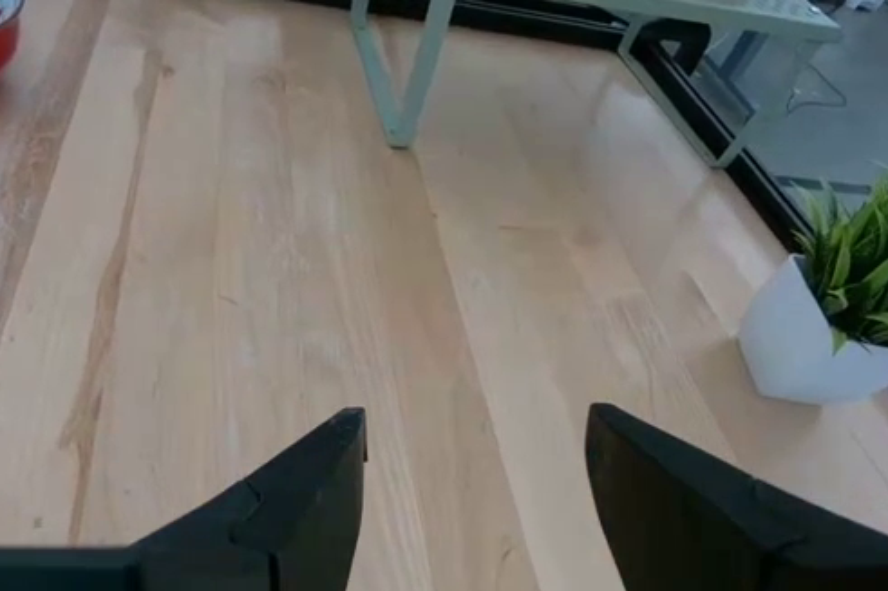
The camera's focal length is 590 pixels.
How far does the small green potted plant at pixel (872, 304) sit to either side of the jaws?
Answer: right by 21.6 centimetres
What is the distance between the camera and the small green potted plant at pixel (872, 304)?
Answer: about 28.6 centimetres
